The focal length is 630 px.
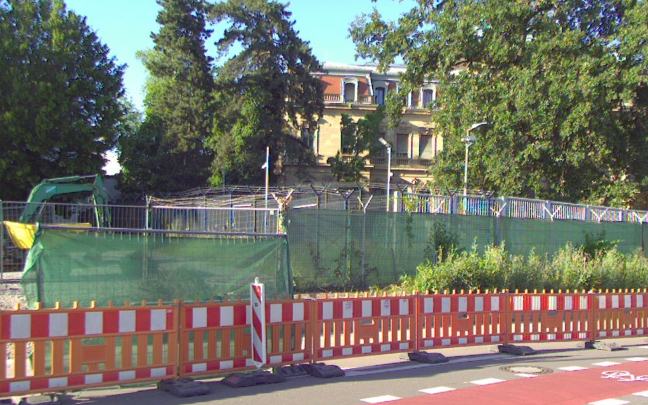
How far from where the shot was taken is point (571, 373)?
28.8ft

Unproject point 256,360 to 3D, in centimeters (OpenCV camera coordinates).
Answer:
(-92, 206, 838)

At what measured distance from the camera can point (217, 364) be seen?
807cm

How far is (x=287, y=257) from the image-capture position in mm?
15214

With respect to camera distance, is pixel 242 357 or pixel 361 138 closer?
pixel 242 357

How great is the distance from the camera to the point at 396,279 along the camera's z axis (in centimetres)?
1675

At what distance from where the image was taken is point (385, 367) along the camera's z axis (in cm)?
931

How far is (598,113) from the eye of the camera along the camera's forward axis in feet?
103

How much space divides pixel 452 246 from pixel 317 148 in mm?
48493

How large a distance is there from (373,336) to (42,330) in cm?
689

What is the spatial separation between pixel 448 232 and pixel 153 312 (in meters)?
11.8

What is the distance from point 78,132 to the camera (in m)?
28.5

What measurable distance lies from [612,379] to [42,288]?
11.8 metres

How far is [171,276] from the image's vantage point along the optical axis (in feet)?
26.8

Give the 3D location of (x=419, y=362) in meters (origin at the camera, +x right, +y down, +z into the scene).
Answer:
(1.51, 2.43, 9.81)

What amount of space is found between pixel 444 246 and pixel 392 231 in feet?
5.95

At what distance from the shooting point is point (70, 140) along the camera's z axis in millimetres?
27933

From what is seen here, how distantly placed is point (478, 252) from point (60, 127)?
67.3 feet

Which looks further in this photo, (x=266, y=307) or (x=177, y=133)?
(x=177, y=133)

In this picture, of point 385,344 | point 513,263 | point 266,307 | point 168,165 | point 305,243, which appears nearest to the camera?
point 266,307

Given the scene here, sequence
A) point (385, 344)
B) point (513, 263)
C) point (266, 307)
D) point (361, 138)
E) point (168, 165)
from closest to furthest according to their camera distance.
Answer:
point (266, 307)
point (385, 344)
point (513, 263)
point (168, 165)
point (361, 138)

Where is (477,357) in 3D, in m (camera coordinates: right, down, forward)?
(2.52, 2.46, 10.25)

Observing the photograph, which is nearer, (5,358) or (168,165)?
(5,358)
